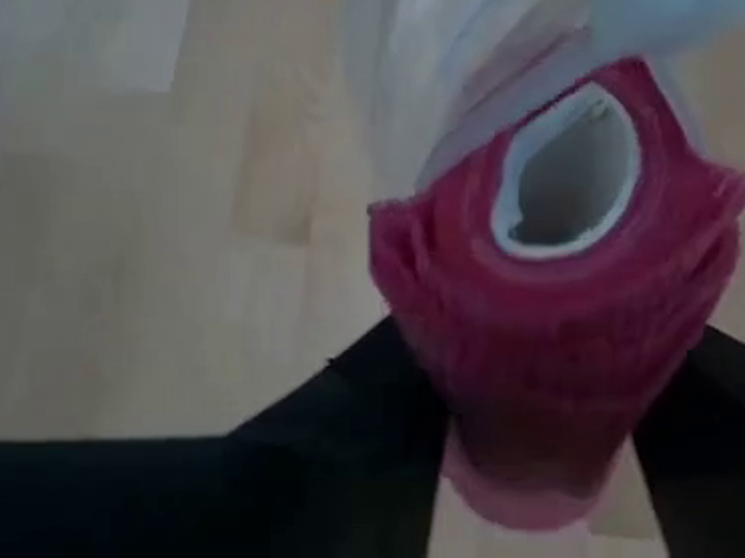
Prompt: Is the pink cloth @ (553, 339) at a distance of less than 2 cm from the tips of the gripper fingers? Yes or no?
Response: No.

